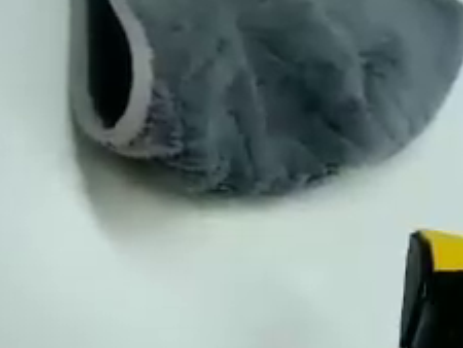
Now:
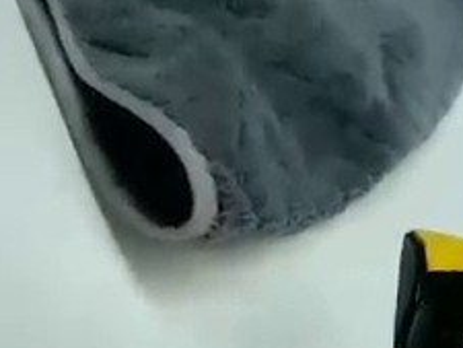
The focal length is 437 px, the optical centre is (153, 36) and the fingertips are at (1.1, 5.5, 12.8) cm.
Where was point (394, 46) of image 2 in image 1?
[376, 63]
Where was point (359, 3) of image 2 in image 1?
[343, 18]
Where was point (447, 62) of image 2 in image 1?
[432, 74]
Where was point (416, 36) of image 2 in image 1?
[400, 49]
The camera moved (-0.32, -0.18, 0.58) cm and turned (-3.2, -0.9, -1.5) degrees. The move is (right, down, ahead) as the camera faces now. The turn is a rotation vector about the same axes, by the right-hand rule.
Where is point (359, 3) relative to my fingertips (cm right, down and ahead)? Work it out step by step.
Same point in image 1: (343, 18)
Lens distortion: too large to triangulate
Depth: about 25.6 cm
Right of the camera: about 13.1 cm
Down from the camera: about -2.2 cm
From the fingertips = (right, down, depth) - fingertips = (13.1, -2.2, 25.6) - (1.1, 5.5, 12.8) = (12.0, -7.7, 12.8) cm
Would the fingertips close on that exact spot? no
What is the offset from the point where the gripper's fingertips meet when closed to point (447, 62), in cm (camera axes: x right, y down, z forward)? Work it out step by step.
Same point in image 1: (432, 74)
Lens distortion: too large to triangulate
Depth: about 23.3 cm
Right of the camera: about 18.8 cm
Down from the camera: about 1.6 cm
From the fingertips = (right, down, depth) - fingertips = (18.8, 1.6, 23.3) - (1.1, 5.5, 12.8) = (17.7, -3.9, 10.5) cm
Would the fingertips close on that exact spot? no
